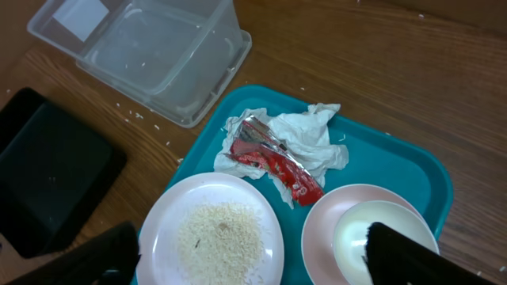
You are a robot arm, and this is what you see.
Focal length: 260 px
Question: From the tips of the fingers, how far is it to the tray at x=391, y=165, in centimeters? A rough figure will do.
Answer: 27 cm

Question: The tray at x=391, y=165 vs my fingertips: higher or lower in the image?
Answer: higher

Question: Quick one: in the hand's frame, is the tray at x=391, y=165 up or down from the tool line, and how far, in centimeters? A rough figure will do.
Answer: down 8 cm

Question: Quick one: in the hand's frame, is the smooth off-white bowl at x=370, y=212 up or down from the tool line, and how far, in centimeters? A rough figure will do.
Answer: down 9 cm

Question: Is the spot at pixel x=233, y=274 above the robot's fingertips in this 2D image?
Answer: no

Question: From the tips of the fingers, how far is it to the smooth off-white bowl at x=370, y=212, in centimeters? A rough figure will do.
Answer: 20 cm

